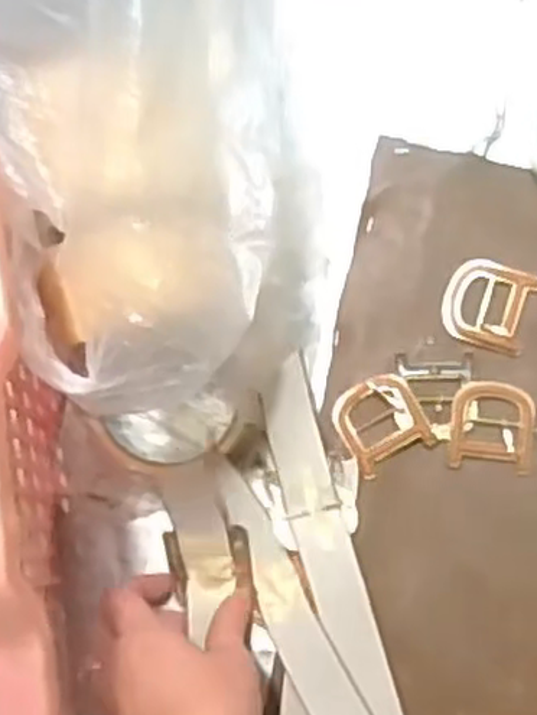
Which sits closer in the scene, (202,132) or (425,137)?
(202,132)

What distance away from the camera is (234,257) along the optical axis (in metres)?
0.470

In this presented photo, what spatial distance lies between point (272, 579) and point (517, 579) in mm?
137

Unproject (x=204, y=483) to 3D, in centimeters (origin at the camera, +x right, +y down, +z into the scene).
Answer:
(-3.5, 6.9, 53.5)

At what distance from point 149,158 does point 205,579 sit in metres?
0.243

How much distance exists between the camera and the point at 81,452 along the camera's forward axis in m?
0.572

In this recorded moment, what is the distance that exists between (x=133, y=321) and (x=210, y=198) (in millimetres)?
74

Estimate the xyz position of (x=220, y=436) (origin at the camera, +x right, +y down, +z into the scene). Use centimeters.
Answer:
(-2.7, 4.5, 55.2)

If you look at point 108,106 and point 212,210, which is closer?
point 108,106

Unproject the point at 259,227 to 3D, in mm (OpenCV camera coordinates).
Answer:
(-4, -63, 480)

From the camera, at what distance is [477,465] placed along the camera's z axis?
0.537 meters

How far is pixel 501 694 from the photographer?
20.46 inches

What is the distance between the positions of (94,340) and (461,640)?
0.853 ft

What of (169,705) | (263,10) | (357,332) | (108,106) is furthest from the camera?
(357,332)

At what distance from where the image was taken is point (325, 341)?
0.566 metres

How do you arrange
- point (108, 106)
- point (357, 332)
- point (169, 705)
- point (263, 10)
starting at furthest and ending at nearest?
point (357, 332) → point (263, 10) → point (169, 705) → point (108, 106)

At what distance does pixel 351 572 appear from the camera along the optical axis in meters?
0.530

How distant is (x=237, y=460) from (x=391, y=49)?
261 mm

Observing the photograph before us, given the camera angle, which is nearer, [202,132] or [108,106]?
[108,106]

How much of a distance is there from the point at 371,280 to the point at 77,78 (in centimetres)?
21.5

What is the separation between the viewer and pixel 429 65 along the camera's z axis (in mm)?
584

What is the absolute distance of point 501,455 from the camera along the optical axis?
535mm

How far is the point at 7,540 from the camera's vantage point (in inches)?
14.84
